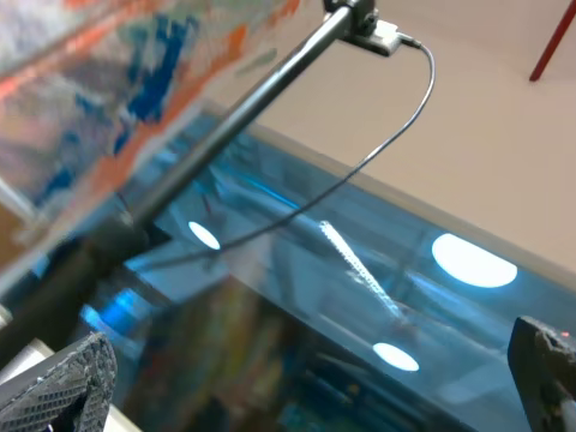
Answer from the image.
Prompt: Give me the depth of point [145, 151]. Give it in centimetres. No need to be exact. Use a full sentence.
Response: The depth of point [145, 151] is 136 centimetres.

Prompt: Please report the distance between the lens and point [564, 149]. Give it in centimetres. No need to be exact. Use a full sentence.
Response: Point [564, 149] appears at a camera distance of 128 centimetres.

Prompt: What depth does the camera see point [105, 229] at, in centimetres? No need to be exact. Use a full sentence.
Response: Seen from the camera, point [105, 229] lies at a depth of 23 centimetres.

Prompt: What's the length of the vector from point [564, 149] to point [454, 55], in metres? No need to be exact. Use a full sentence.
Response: A string stretched from point [564, 149] to point [454, 55] would measure 0.59 metres.

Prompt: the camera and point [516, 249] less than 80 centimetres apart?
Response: no

